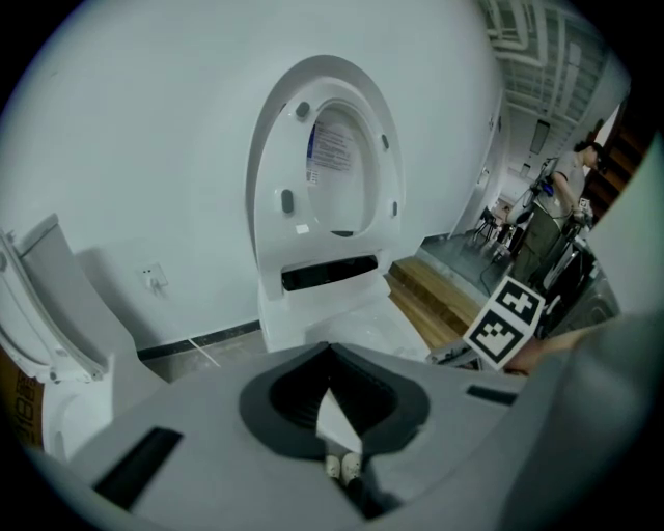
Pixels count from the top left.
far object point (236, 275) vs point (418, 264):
Point (418, 264)
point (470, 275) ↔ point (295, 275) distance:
150.6 cm
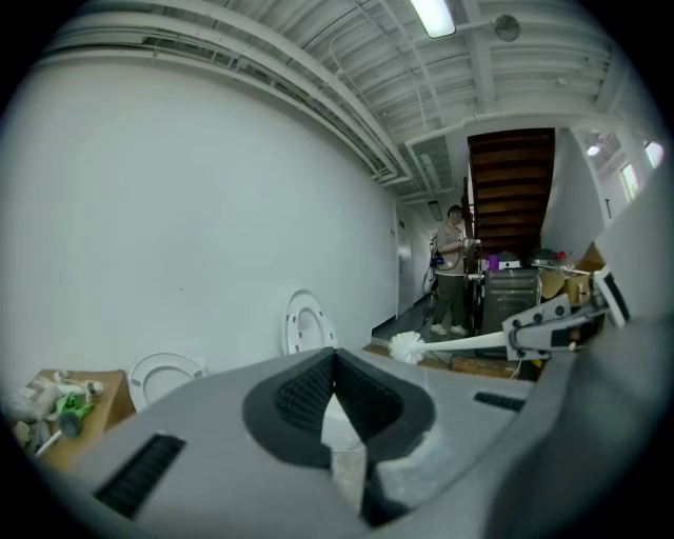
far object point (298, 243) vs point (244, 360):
Point (298, 243)
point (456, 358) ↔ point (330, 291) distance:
145.4 cm
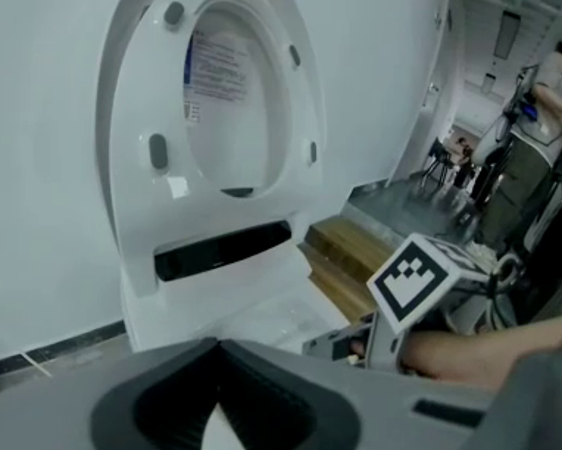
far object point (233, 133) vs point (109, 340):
Point (109, 340)
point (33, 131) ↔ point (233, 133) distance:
33.9 cm
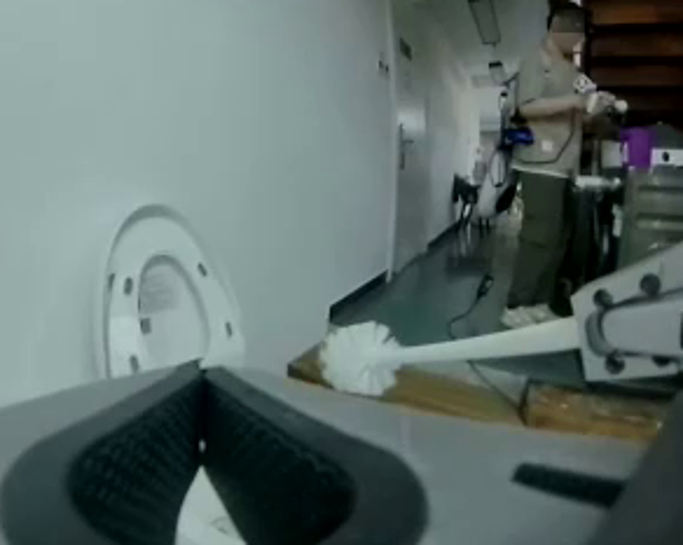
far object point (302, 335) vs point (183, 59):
Point (302, 335)
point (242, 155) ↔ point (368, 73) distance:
133.2 cm
